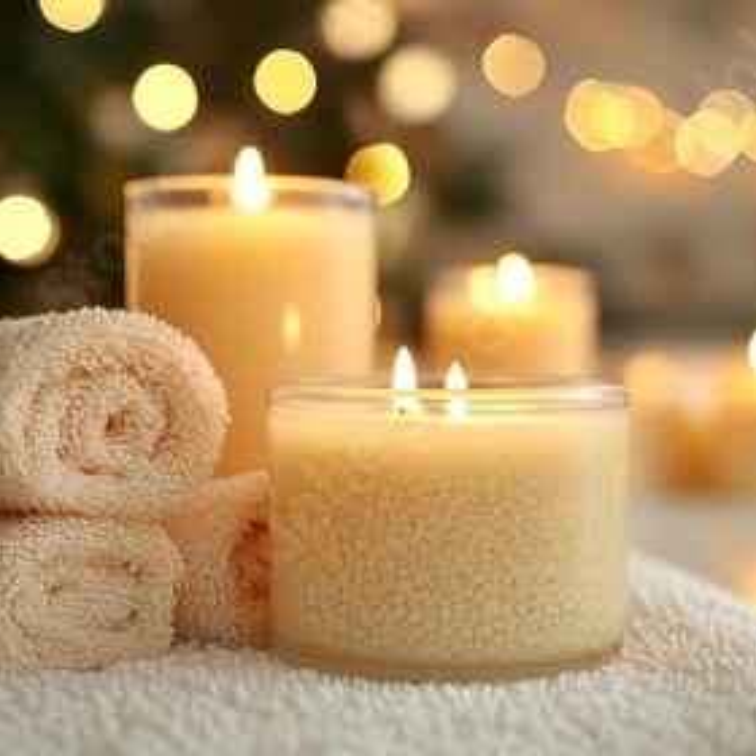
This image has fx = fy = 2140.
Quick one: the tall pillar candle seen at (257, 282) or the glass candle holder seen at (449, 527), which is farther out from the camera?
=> tall pillar candle
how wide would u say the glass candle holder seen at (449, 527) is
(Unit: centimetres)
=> 9.8
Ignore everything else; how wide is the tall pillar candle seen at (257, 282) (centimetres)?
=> 7.6
